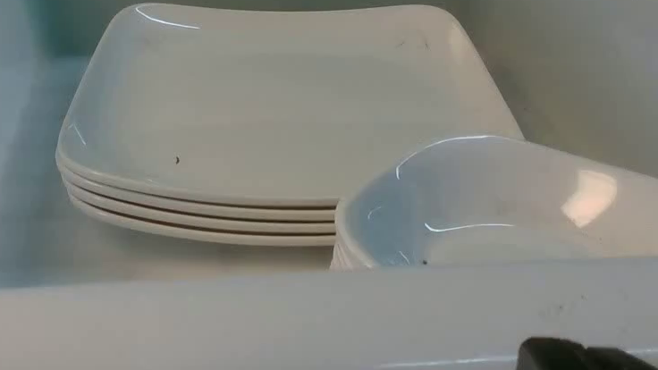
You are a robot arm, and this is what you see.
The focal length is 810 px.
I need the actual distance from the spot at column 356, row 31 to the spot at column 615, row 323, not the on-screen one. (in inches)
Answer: 16.9
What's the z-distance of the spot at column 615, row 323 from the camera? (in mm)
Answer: 137
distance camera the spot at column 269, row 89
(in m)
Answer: 0.487
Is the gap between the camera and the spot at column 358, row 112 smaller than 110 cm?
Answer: yes
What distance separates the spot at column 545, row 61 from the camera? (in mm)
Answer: 505
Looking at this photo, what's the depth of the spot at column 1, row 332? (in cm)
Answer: 12.9
